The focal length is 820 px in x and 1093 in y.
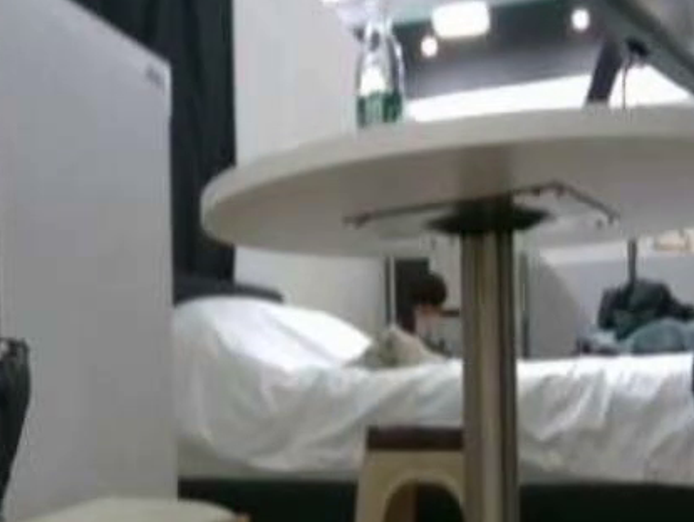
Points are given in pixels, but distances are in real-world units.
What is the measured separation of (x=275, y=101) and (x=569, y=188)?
312.0cm

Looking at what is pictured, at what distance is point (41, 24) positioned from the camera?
4.274 ft

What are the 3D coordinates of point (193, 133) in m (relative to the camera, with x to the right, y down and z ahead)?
(-0.596, -0.365, 3.165)

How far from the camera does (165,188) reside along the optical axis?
1.667 meters

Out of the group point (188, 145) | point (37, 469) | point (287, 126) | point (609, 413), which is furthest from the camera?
point (287, 126)

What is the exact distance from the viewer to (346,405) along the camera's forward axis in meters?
2.439

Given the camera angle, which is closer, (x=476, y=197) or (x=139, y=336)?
(x=476, y=197)

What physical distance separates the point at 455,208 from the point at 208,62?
2.459 m

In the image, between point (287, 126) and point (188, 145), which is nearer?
point (188, 145)

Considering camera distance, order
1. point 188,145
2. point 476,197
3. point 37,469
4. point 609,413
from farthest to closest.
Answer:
point 188,145 → point 609,413 → point 37,469 → point 476,197

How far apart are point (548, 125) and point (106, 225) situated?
37.42 inches

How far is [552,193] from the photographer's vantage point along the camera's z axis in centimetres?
96.8

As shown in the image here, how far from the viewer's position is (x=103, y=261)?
1.465 meters

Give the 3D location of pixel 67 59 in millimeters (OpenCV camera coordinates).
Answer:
(-470, -252, 1372)

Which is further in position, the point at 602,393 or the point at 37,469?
the point at 602,393

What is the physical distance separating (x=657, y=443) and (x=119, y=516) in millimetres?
1520

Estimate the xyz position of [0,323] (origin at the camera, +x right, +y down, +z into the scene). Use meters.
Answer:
(-0.524, 0.069, 1.201)

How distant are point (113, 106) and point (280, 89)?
260.3 centimetres

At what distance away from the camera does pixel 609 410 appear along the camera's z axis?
2.194m

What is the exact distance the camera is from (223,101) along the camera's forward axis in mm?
3419

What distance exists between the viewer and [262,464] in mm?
2498

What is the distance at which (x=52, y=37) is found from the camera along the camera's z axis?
52.34 inches

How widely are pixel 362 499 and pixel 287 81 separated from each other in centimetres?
255.5
